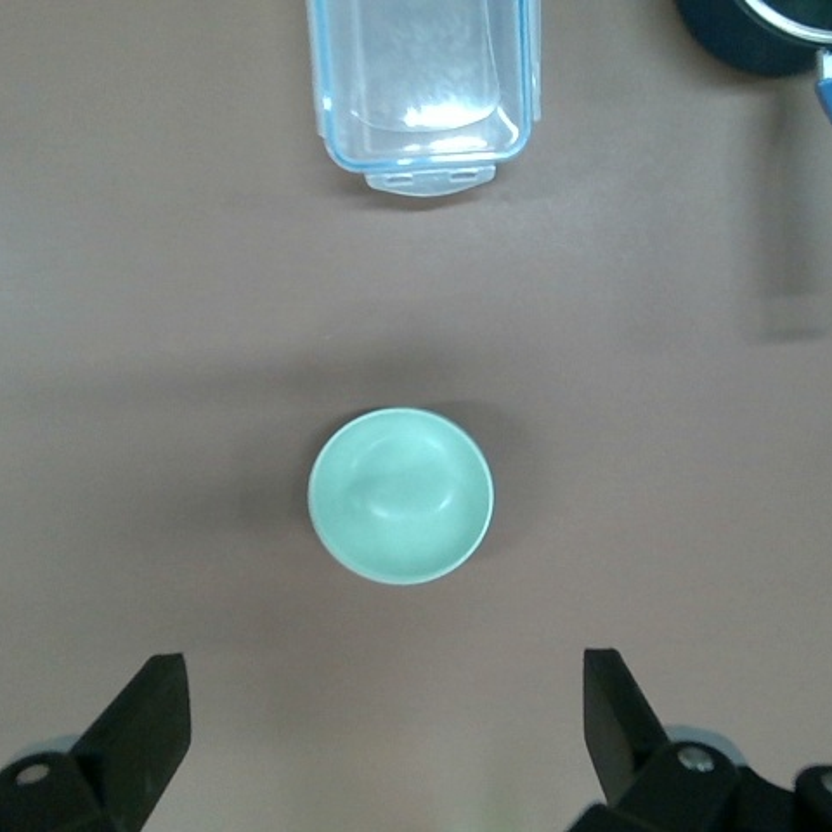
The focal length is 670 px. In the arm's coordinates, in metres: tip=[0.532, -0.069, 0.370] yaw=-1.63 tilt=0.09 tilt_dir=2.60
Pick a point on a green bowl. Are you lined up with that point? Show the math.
Green bowl: pixel (401, 481)
Spot straight below the gripper: (432, 402)
Offset right in the picture ≈ -0.025 m
Offset up in the picture ≈ -0.061 m
Picture right, in the arm's axes = (cos(yaw), sin(yaw)) = (cos(-1.63), sin(-1.63)) = (-0.059, -0.998)
Picture up, in the arm's axes = (-sin(yaw), cos(yaw)) = (0.998, -0.059)
Move = offset right · picture right + offset up · picture up = -0.025 · (-0.059, -0.998) + (-0.061) · (0.998, -0.059) = (-0.059, 0.029) m
Goal = tip + move = (0.532, -0.069) + (-0.059, 0.029) = (0.473, -0.040) m
Distance to move = √((-0.059)² + 0.029²) = 0.066 m
Lined up (within 0.02 m)? 0.066 ≥ 0.02, so no
